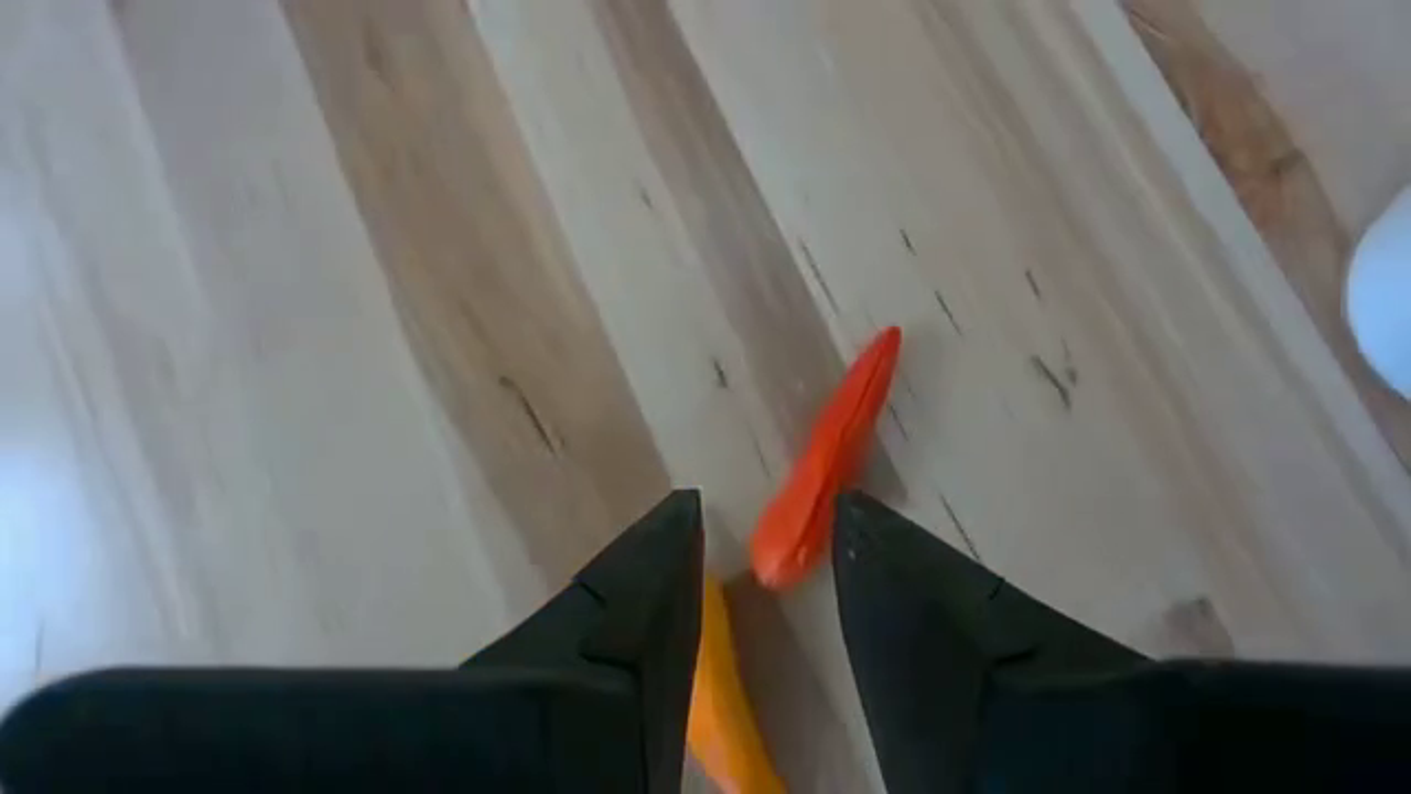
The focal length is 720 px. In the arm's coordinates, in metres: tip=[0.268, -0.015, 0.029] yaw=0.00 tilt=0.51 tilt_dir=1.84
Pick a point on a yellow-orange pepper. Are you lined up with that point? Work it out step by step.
Yellow-orange pepper: pixel (717, 695)
Where the gripper would land: (785, 523)
Gap right in the image ≈ -0.014 m
Gap up in the image ≈ -0.033 m
Image right, in the arm's axes = (cos(yaw), sin(yaw)) = (cos(0.00), sin(0.00)) = (1.000, 0.000)
Image up, in the arm's axes = (-sin(yaw), cos(yaw)) = (0.000, 1.000)
Move = gap right × image right + gap up × image up = -0.014 × (1.000, 0.000) + (-0.033) × (0.000, 1.000) = (-0.014, -0.033) m
Target = tip + move = (0.268, -0.015) + (-0.014, -0.033) = (0.254, -0.048) m
Length of the move = √((-0.014)² + (-0.033)²) = 0.036 m
Lined up (within 0.02 m)? 0.036 ≥ 0.02, so no
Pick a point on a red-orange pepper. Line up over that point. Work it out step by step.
Red-orange pepper: pixel (827, 453)
Where the gripper would land: (785, 523)
Gap right in the image ≈ 0.008 m
Gap up in the image ≈ 0.014 m
Image right, in the arm's axes = (cos(yaw), sin(yaw)) = (cos(0.00), sin(0.00)) = (1.000, 0.000)
Image up, in the arm's axes = (-sin(yaw), cos(yaw)) = (0.000, 1.000)
Move = gap right × image right + gap up × image up = 0.008 × (1.000, 0.000) + 0.014 × (0.000, 1.000) = (0.008, 0.014) m
Target = tip + move = (0.268, -0.015) + (0.008, 0.014) = (0.276, -0.001) m
Length of the move = √(0.008² + 0.014²) = 0.016 m
Lined up before moving (within 0.02 m)? 0.016 < 0.02, so yes
